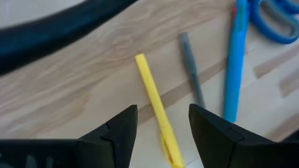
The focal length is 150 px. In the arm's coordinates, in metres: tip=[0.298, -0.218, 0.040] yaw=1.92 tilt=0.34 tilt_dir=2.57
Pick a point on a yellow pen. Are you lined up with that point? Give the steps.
Yellow pen: at (153, 100)
Spot straight below the gripper: (149, 98)
Offset right in the picture ≈ 0.005 m
Offset up in the picture ≈ -0.002 m
Picture right, in the arm's axes = (cos(yaw), sin(yaw)) = (cos(1.92), sin(1.92)) = (-0.342, 0.940)
Picture up, in the arm's axes = (-sin(yaw), cos(yaw)) = (-0.940, -0.342)
Move = offset right × picture right + offset up × picture up = 0.005 × (-0.342, 0.940) + (-0.002) × (-0.940, -0.342) = (0.000, 0.005) m
Target = tip + move = (0.298, -0.218) + (0.000, 0.005) = (0.298, -0.213) m
Length of the move = √(0.000² + 0.005²) = 0.005 m
Lined up (within 0.02 m)? 0.005 < 0.02, so yes
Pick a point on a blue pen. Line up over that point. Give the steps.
Blue pen: at (233, 60)
Spot straight below the gripper: (149, 98)
Offset right in the picture ≈ 0.091 m
Offset up in the picture ≈ 0.037 m
Picture right, in the arm's axes = (cos(yaw), sin(yaw)) = (cos(1.92), sin(1.92)) = (-0.342, 0.940)
Picture up, in the arm's axes = (-sin(yaw), cos(yaw)) = (-0.940, -0.342)
Move = offset right × picture right + offset up × picture up = 0.091 × (-0.342, 0.940) + 0.037 × (-0.940, -0.342) = (-0.066, 0.073) m
Target = tip + move = (0.298, -0.218) + (-0.066, 0.073) = (0.232, -0.145) m
Length of the move = √((-0.066)² + 0.073²) = 0.098 m
Lined up before the move (within 0.02 m)? 0.098 ≥ 0.02, so no
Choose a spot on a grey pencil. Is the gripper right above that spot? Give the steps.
Grey pencil: at (190, 74)
Spot straight below the gripper: (149, 98)
Offset right in the picture ≈ 0.046 m
Offset up in the picture ≈ 0.022 m
Picture right, in the arm's axes = (cos(yaw), sin(yaw)) = (cos(1.92), sin(1.92)) = (-0.342, 0.940)
Picture up, in the arm's axes = (-sin(yaw), cos(yaw)) = (-0.940, -0.342)
Move = offset right × picture right + offset up × picture up = 0.046 × (-0.342, 0.940) + 0.022 × (-0.940, -0.342) = (-0.036, 0.036) m
Target = tip + move = (0.298, -0.218) + (-0.036, 0.036) = (0.262, -0.182) m
Length of the move = √((-0.036)² + 0.036²) = 0.051 m
Lined up (within 0.02 m)? 0.051 ≥ 0.02, so no
